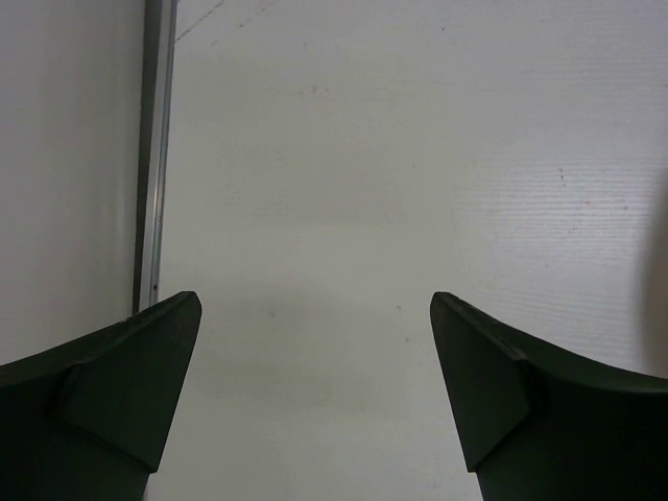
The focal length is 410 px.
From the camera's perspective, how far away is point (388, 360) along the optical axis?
300mm

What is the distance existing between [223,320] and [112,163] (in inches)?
7.34

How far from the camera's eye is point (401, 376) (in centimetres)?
29.8

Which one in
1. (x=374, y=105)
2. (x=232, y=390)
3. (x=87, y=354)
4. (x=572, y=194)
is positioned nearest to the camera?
(x=87, y=354)

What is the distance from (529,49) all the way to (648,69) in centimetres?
7.5

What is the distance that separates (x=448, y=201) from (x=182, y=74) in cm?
24.2

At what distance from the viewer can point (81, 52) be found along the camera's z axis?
0.330 meters

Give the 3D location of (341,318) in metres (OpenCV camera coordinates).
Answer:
(0.012, 0.047, 0.308)

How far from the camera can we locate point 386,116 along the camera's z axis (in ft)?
0.990

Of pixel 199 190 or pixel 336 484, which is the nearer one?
pixel 336 484

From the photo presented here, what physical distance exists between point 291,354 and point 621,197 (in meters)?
0.256

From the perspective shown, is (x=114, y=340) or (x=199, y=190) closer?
(x=114, y=340)

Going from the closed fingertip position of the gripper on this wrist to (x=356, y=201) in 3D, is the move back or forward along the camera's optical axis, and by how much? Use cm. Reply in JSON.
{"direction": "forward", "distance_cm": 15.7}

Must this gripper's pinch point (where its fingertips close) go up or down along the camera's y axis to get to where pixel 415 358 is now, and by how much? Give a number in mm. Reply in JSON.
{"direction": "down", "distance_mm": 58}

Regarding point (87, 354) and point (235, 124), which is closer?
point (87, 354)

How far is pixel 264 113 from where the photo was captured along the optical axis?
32.2 centimetres

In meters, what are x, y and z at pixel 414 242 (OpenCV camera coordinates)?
(0.065, -0.010, 0.297)

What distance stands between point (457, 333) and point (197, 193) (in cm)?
26.8

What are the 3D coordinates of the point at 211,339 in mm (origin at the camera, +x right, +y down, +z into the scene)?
(-93, 68, 331)

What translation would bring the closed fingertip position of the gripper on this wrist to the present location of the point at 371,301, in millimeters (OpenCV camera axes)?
(38, 17, 154)

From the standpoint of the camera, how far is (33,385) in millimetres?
65

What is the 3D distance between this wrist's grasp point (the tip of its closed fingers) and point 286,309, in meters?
0.172

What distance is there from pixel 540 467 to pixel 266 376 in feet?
0.869

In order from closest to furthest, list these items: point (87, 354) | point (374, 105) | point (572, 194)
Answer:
point (87, 354)
point (572, 194)
point (374, 105)

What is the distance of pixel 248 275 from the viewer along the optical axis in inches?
12.76

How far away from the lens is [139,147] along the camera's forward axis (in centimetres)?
39.8

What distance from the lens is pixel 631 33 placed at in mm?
268
